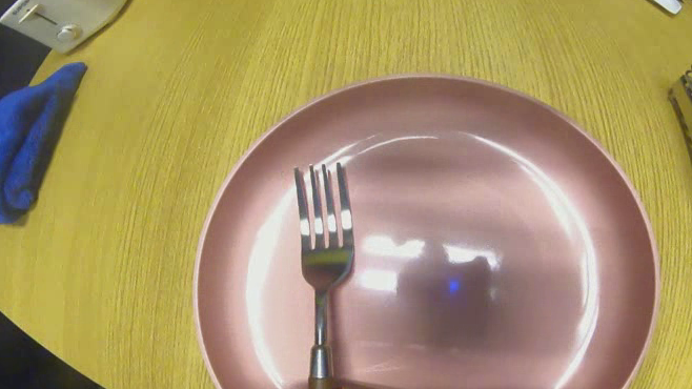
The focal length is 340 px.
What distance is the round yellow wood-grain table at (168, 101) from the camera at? 0.218 meters.
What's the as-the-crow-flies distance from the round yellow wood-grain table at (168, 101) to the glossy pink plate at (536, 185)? 0.234 meters.
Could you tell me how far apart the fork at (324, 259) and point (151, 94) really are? 0.204 meters.
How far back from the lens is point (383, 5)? 0.208 meters.
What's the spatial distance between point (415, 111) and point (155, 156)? 0.163 meters.
